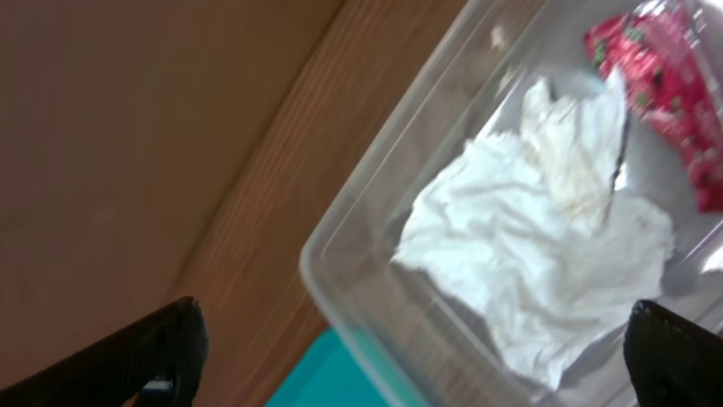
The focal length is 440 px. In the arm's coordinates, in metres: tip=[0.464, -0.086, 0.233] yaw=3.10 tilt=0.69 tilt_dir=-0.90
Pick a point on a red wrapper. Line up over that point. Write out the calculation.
Red wrapper: at (641, 42)
Where the gripper would land: (577, 236)
Error right in the picture ~ 0.042 m
Error up in the picture ~ 0.124 m
Picture right, in the arm's axes = (cos(yaw), sin(yaw)) = (cos(3.10), sin(3.10)) = (-0.999, 0.042)
Picture up, in the arm's axes = (-sin(yaw), cos(yaw)) = (-0.042, -0.999)
Move = error right * picture right + error up * picture up = 0.042 * (-0.999, 0.042) + 0.124 * (-0.042, -0.999) = (-0.047, -0.122) m
Goal = tip + move = (0.464, -0.086) + (-0.047, -0.122) = (0.417, -0.208) m
Length of the move = sqrt((-0.047)**2 + (-0.122)**2) = 0.131 m
Lined up already (within 0.02 m)? 0.131 >= 0.02, so no
